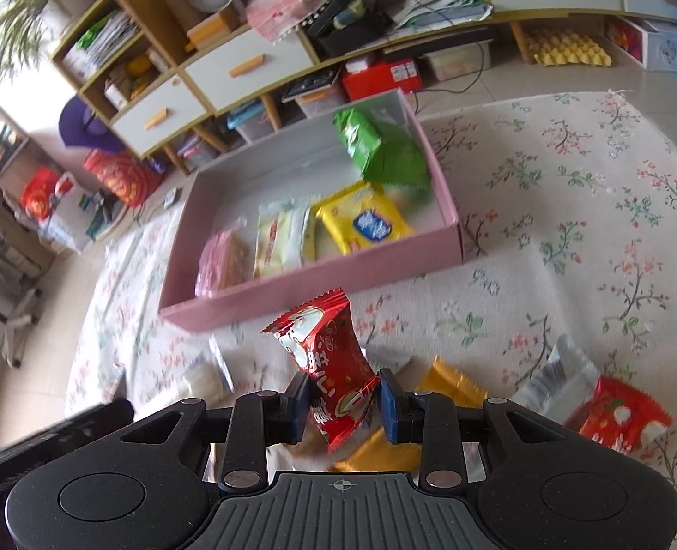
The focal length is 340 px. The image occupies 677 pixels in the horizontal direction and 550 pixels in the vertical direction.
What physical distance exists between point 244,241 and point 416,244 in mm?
173

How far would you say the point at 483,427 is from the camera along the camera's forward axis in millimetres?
79

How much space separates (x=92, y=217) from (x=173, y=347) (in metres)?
1.65

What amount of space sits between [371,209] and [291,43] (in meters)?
0.85

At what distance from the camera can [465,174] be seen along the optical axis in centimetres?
28.1

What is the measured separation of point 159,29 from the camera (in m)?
0.77

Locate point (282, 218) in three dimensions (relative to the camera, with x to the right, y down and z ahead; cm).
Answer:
(-5.1, -5.2, 30.9)

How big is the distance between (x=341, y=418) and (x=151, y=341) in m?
0.29

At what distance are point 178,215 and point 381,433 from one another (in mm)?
388

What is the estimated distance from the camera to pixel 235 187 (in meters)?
0.40

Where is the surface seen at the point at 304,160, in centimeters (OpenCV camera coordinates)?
(-3.9, -13.1, 37.7)

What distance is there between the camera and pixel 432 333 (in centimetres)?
22.0

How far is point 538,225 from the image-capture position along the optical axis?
0.739 ft

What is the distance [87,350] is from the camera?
38.4cm

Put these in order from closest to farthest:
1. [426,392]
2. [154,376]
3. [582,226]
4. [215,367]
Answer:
[426,392], [582,226], [215,367], [154,376]

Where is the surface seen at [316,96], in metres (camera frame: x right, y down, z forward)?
(-0.072, -0.577, 1.009)

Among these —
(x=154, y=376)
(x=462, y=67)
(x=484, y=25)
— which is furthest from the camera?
(x=462, y=67)

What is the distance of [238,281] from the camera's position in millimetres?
292

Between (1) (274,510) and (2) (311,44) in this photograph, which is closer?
(1) (274,510)

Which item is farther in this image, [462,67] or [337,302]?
[462,67]

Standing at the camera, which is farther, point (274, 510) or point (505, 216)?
point (505, 216)

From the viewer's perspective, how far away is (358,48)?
0.84 metres

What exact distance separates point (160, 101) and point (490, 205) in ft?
3.73
